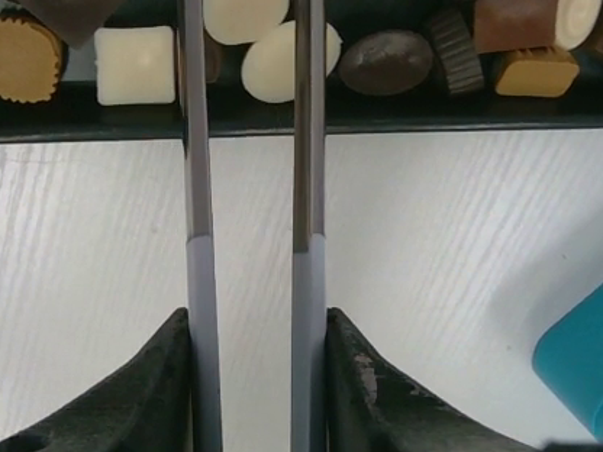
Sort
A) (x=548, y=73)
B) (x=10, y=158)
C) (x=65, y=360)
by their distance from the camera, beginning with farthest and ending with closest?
(x=65, y=360) → (x=548, y=73) → (x=10, y=158)

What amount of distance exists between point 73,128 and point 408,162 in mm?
145

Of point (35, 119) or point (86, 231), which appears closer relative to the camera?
point (35, 119)

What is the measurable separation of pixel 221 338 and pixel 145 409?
8.53 inches

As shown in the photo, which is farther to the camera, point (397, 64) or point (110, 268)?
point (110, 268)

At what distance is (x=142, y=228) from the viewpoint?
26.7 centimetres

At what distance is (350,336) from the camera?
119 mm

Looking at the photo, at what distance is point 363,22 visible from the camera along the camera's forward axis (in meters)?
0.252

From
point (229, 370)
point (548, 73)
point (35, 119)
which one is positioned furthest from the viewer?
point (229, 370)

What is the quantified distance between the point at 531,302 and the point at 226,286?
164mm

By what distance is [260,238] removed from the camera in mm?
283

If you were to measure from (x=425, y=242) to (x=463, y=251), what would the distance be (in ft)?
0.070

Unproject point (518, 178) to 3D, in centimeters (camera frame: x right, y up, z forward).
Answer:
(10.2, 2.2, 30.3)

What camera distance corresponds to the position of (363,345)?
0.116 metres

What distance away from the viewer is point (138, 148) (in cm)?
25.3

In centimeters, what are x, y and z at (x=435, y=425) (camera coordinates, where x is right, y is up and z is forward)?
(1.7, -2.5, 8.0)

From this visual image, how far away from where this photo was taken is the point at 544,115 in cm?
26.6

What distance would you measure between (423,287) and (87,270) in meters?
0.162

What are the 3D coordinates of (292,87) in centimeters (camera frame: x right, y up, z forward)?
(-0.4, 5.3, 24.0)

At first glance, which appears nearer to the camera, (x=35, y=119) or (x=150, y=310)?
(x=35, y=119)

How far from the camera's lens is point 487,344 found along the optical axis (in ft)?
1.121

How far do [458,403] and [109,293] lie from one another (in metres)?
0.204

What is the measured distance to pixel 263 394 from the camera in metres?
0.319
